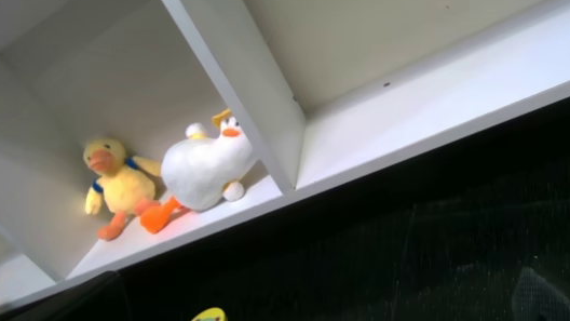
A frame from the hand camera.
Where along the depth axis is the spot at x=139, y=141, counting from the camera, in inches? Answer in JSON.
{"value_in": 20.2}
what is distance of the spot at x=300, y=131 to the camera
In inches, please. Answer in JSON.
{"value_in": 16.8}
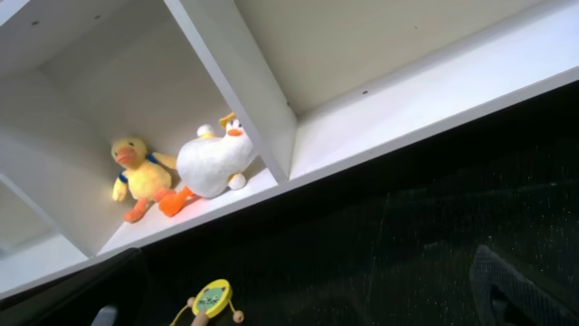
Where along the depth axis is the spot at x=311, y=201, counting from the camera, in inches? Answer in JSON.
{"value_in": 17.1}
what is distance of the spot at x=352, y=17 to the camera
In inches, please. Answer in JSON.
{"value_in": 16.5}
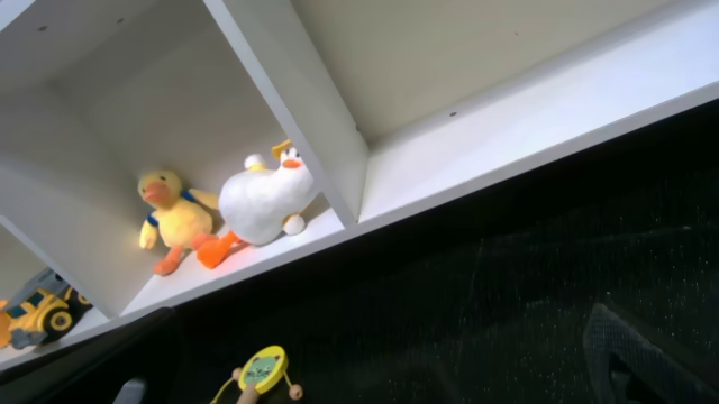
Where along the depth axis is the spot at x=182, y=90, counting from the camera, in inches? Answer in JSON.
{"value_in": 17.7}
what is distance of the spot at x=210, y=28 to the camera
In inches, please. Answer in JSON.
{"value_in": 16.2}
